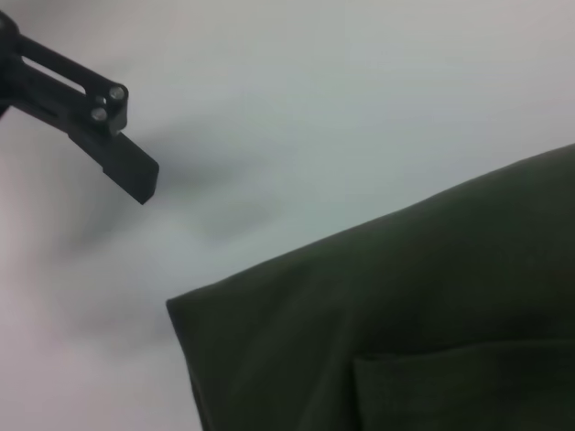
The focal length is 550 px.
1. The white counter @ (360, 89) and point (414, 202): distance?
75 millimeters.
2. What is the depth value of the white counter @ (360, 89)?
311 millimeters.
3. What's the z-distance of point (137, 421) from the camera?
253 millimeters.
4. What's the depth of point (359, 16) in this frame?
328 millimeters.
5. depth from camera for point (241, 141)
303 millimeters.
